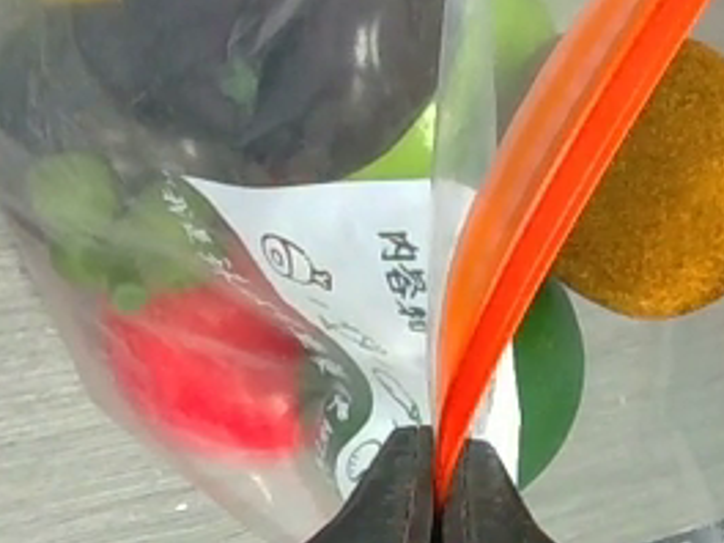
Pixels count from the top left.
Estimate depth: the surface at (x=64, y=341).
30.7 cm
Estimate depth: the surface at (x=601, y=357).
41.5 cm
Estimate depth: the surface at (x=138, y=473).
35.2 cm
